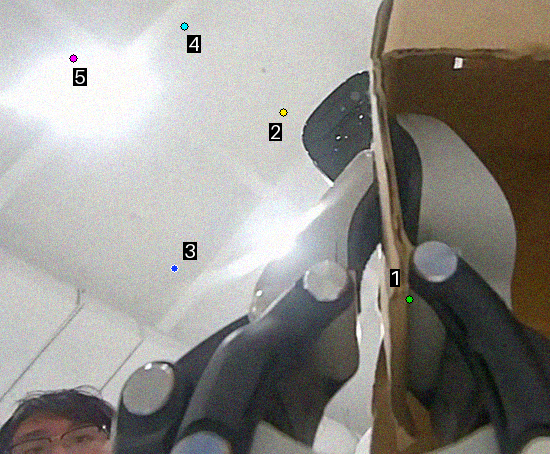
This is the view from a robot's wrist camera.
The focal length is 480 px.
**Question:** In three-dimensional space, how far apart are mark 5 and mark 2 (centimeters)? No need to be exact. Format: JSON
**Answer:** {"result_cm": 179}

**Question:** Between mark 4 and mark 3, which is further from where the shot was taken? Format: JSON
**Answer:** {"result": "mark 3"}

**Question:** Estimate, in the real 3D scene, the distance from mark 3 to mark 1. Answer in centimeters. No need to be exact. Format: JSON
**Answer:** {"result_cm": 487}

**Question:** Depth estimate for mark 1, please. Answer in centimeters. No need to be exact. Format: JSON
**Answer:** {"result_cm": 8}

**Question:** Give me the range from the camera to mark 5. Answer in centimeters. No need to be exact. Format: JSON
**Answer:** {"result_cm": 403}

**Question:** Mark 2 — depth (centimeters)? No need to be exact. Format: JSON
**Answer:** {"result_cm": 419}

